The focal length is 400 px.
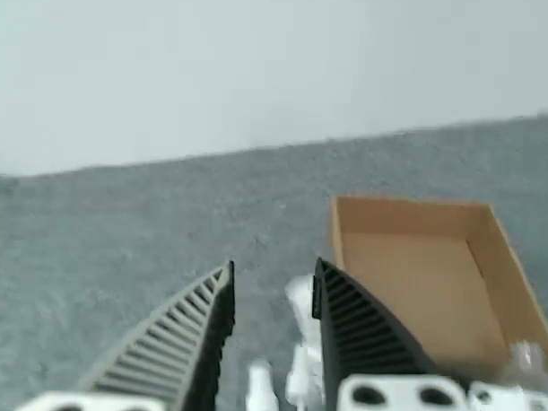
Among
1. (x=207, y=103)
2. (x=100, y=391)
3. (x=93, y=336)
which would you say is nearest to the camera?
(x=100, y=391)

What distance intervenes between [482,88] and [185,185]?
0.419 meters

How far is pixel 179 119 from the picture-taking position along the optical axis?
49.8 centimetres

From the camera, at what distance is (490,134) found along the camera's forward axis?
1.758 feet

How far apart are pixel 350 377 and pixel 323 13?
1.438ft

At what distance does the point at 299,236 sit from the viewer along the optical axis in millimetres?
418

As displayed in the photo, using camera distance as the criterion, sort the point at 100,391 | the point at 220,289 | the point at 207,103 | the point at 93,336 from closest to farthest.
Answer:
the point at 100,391 → the point at 220,289 → the point at 93,336 → the point at 207,103

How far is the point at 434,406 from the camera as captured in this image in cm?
7.0

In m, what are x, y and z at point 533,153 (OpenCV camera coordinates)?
(0.333, -0.066, 0.517)

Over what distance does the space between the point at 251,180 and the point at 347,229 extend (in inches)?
4.94

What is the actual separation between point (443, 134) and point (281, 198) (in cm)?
24.4

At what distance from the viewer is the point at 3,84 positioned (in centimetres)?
43.4

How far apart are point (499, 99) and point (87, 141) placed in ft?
1.816

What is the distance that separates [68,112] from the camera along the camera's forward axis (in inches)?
18.52

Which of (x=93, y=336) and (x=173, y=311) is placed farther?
(x=93, y=336)

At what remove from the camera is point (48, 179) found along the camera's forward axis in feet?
1.575

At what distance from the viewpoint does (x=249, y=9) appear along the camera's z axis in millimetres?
428

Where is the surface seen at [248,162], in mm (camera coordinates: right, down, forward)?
(-30, -51, 487)

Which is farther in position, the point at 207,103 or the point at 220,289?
the point at 207,103

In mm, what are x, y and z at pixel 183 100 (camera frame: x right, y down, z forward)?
(-107, -124, 481)

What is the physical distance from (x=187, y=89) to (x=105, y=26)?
0.102m

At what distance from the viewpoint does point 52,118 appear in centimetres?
47.1

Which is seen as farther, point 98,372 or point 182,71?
point 182,71
